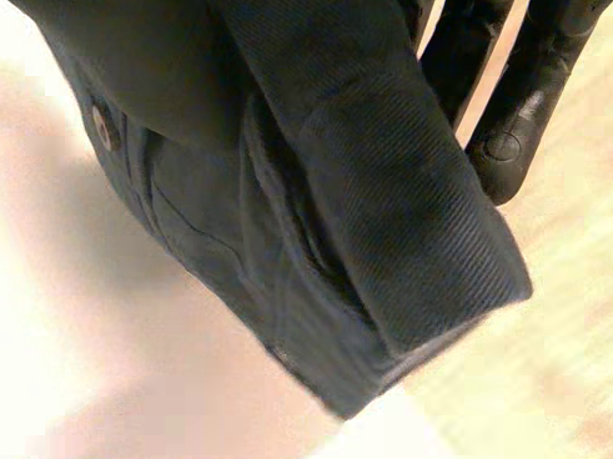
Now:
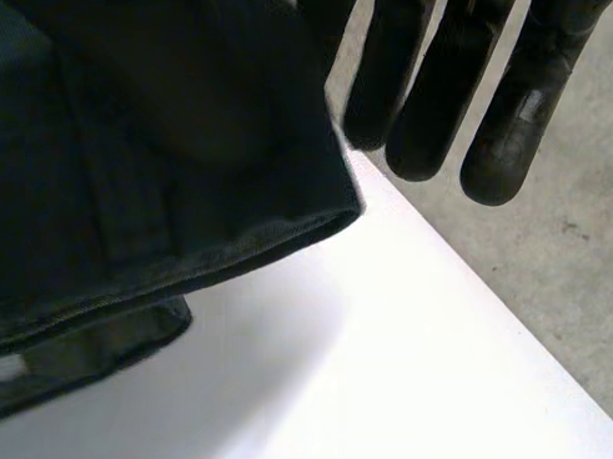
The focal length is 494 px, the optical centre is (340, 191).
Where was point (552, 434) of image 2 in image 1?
out of view
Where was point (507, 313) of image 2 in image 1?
out of view
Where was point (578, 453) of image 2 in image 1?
out of view
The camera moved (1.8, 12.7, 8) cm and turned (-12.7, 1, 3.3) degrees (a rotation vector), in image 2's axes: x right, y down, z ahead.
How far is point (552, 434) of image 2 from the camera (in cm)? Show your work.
Same point in image 1: out of view, so can't triangulate
Depth ~ 38.9 cm
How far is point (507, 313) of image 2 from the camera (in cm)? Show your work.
Same point in image 1: out of view, so can't triangulate
Depth ~ 52.2 cm
